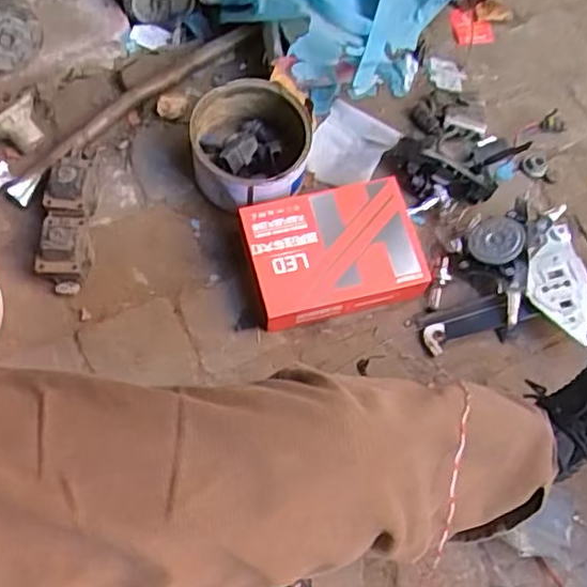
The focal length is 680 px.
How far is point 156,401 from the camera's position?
40.3 centimetres

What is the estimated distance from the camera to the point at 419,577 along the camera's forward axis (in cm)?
75.9

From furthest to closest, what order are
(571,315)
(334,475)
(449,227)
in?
1. (449,227)
2. (571,315)
3. (334,475)

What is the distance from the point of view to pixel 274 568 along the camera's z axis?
1.298 feet

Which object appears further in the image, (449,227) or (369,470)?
(449,227)

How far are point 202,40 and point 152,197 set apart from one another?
0.268 metres

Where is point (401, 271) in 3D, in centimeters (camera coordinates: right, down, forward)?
(13.2, -2.7, 84.2)

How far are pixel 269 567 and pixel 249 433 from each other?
0.078 metres

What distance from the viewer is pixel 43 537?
35.5cm

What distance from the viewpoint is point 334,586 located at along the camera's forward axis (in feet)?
2.467

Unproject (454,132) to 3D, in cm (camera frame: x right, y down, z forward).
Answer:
(23.1, -23.1, 98.6)

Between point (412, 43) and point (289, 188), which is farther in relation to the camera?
point (412, 43)

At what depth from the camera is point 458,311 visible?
2.892 ft

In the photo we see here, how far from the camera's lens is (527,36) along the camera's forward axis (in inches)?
42.87

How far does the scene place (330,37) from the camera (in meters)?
0.954

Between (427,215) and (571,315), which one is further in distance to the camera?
(427,215)

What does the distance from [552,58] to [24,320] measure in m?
0.868

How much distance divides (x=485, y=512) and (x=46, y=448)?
0.443m

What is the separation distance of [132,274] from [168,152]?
0.191 metres

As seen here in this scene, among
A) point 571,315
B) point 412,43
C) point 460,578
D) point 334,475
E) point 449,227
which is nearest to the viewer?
point 334,475

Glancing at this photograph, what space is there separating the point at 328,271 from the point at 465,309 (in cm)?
18.9

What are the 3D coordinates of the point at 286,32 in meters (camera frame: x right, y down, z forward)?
(-0.010, -0.359, 0.950)

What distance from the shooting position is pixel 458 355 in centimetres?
87.3
